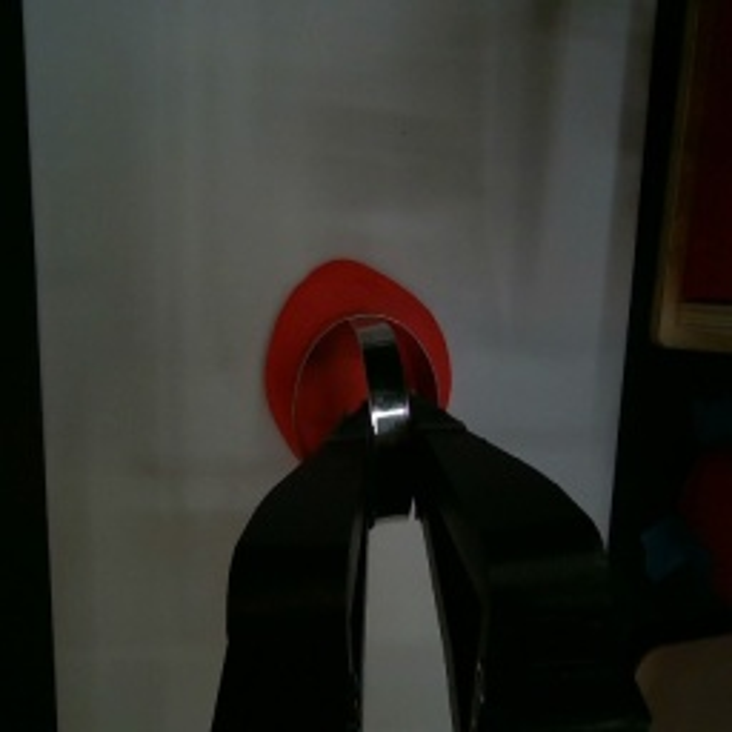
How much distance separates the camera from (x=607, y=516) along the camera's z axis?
253 mm

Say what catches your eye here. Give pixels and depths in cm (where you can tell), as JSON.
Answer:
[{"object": "dough", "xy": [324, 347], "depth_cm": 22.1}, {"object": "cutter", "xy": [381, 378]}]

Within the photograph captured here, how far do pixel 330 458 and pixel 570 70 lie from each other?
0.729 feet

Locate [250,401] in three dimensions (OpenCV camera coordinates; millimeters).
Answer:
(-57, 13, 224)

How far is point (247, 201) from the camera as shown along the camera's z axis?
8.59 inches

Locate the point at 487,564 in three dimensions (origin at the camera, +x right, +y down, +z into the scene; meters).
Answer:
(0.020, 0.024, 0.071)

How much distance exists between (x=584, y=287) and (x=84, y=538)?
10.91 inches

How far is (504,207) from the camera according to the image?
0.235 m

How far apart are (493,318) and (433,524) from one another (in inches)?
5.55

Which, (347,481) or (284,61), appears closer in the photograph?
(347,481)

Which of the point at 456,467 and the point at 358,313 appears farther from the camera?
the point at 358,313

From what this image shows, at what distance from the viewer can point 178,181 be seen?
0.700 feet

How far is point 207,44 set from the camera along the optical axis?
0.211 metres

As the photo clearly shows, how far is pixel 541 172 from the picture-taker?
0.236m

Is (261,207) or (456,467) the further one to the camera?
(261,207)

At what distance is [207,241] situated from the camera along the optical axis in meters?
0.217

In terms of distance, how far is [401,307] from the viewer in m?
0.226

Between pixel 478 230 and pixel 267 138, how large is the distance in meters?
0.113
